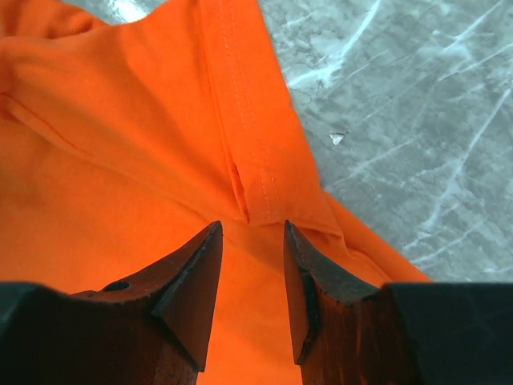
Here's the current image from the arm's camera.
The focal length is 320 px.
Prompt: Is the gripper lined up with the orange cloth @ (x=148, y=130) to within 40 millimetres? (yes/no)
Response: No.

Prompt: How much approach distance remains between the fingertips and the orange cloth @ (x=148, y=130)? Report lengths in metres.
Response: 0.056 metres.

